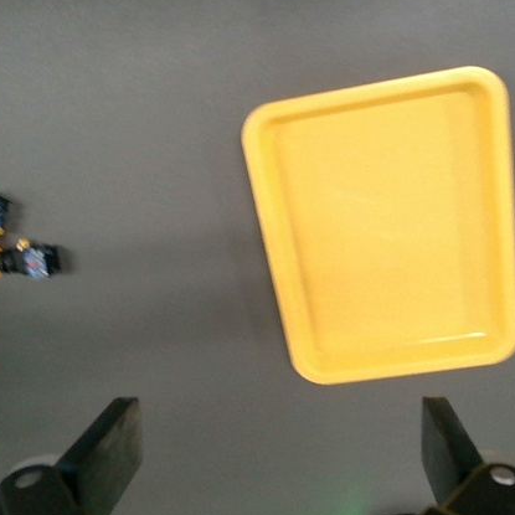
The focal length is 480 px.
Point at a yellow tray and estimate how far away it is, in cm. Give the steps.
Location: (381, 181)
Edges: (368, 84), (420, 371)
Span in the image = √((420 - 368)² + (371 - 84)²) = 292 px
Physical span ≈ 33.1 cm
Depth = focal length · physical span / span in the image = 480 · 33.1 / 292 = 54.4 cm
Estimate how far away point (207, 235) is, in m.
0.565
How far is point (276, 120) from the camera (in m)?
0.497
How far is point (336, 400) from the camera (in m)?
0.624
